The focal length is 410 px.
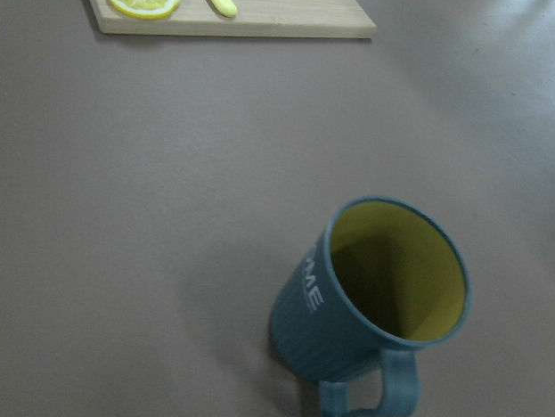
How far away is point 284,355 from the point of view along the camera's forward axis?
252 mm

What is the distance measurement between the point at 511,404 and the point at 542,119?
420 millimetres

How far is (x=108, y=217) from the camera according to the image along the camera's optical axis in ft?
0.91

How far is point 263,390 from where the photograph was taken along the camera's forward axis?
0.24 m

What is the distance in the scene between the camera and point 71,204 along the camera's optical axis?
0.27 meters

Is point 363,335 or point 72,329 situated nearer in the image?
point 363,335

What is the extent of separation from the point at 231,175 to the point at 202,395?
165 millimetres

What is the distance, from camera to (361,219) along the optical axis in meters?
0.24

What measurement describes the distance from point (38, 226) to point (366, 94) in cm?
34.8

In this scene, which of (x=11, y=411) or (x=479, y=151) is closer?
(x=11, y=411)

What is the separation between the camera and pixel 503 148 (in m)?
0.49

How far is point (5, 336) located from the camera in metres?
0.22

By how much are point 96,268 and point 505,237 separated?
14.08 inches

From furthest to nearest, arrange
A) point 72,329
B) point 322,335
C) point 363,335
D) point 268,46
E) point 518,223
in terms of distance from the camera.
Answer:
point 268,46
point 518,223
point 72,329
point 322,335
point 363,335

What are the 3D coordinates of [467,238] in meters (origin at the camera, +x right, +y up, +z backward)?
(0.173, -0.027, -0.377)

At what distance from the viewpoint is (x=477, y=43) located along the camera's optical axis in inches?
25.07

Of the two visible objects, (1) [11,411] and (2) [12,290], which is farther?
(2) [12,290]

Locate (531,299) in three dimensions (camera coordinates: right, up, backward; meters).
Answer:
(0.221, -0.080, -0.358)

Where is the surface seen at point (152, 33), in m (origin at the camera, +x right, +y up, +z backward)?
(-0.118, 0.166, -0.395)

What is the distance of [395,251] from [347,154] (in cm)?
15.9

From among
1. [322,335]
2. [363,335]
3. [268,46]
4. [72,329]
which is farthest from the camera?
[268,46]

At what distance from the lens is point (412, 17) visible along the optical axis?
0.61 m

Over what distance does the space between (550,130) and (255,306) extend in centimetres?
49.7
